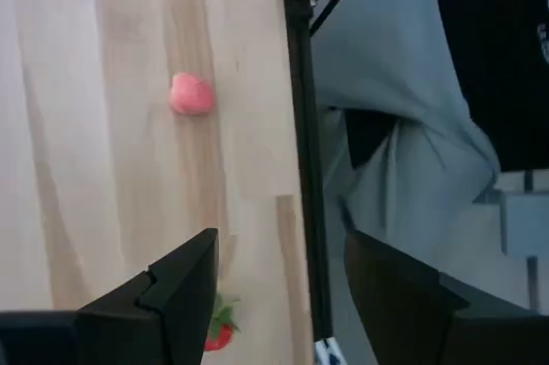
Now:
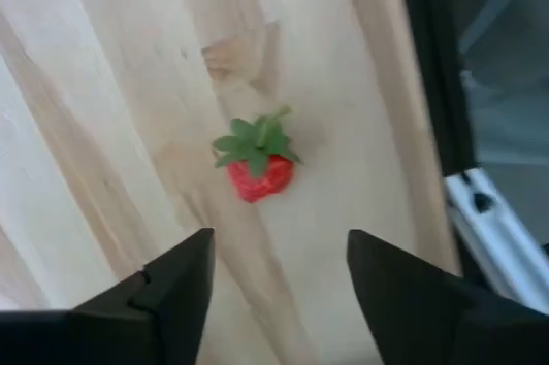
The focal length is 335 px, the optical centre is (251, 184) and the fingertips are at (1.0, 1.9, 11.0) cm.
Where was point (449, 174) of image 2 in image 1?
[317, 340]
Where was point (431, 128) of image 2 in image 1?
[311, 313]
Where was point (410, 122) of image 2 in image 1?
[299, 303]
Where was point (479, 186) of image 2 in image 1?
[332, 349]
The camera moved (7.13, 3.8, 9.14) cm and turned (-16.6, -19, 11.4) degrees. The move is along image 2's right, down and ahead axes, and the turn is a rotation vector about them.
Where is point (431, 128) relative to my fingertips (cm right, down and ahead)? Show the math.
Match in image 1: (311, 313)
Lens distortion: small
Corrected for the turn = (311, 313) rotated by (16.6, 19, -11.4) degrees = (447, 193)
Disparity in y = 193 - 128 = 65 px
Pixels from centre = 193 - 184 = 9 px
Depth = (focal length * move down - pixels from centre * move ahead) / disparity = (335 * 3.8 - 9 * 9.14) / 65 = (1273 - 82.26) / 65 = 1190.74 / 65 = 18.3 cm
Right of the camera = (x - centre x) * depth / focal length = (431 - 251) * 18.3 / 335 = 9.8 cm
Down from the camera = (y - centre y) * depth / focal length = (128 - 184) * 18.3 / 335 = -3.1 cm
From the fingertips = (right, down, depth) - fingertips = (9.8, -3.1, 18.3) - (1.0, 1.9, 11.0) = (8.8, -5.0, 7.3) cm
Between the fingers? no
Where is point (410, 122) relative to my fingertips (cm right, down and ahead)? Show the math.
Match in image 1: (299, 303)
Lens distortion: small
Corrected for the turn = (299, 303) rotated by (16.6, 19, -11.4) degrees = (432, 185)
Disparity in y = 185 - 122 = 63 px
Pixels from centre = 185 - 184 = 1 px
Depth = (focal length * move down - pixels from centre * move ahead) / disparity = (335 * 3.8 - 1 * 9.14) / 63 = (1273 - 9.14) / 63 = 1263.86 / 63 = 20.1 cm
Right of the camera = (x - centre x) * depth / focal length = (410 - 251) * 20.1 / 335 = 9.5 cm
Down from the camera = (y - centre y) * depth / focal length = (122 - 184) * 20.1 / 335 = -3.7 cm
From the fingertips = (right, down, depth) - fingertips = (9.5, -3.7, 20.1) - (1.0, 1.9, 11.0) = (8.5, -5.6, 9.1) cm
Between the fingers? no
